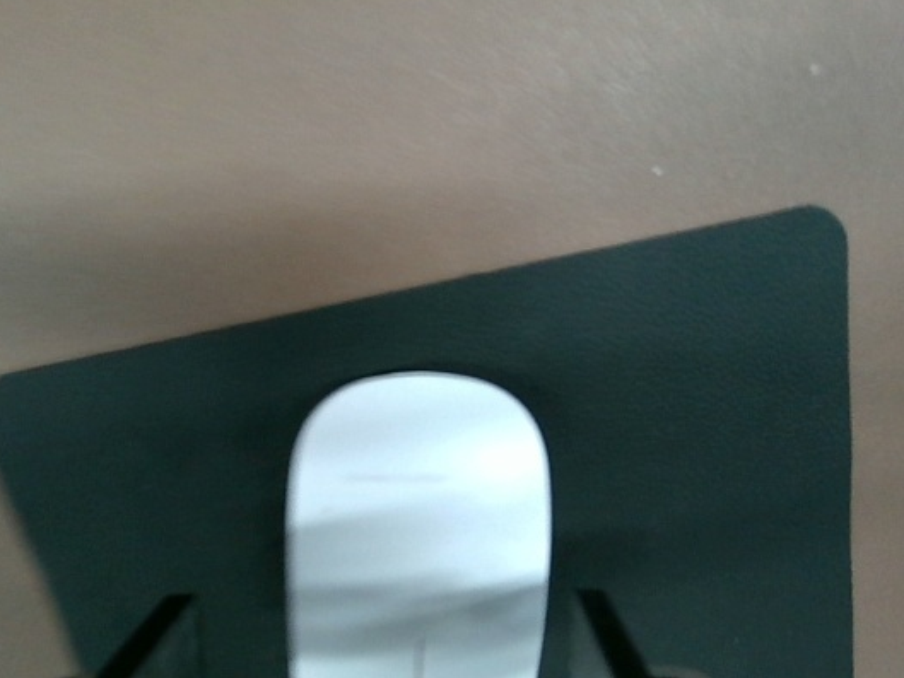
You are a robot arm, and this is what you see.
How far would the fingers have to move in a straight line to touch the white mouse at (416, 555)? 1.0in, roughly.
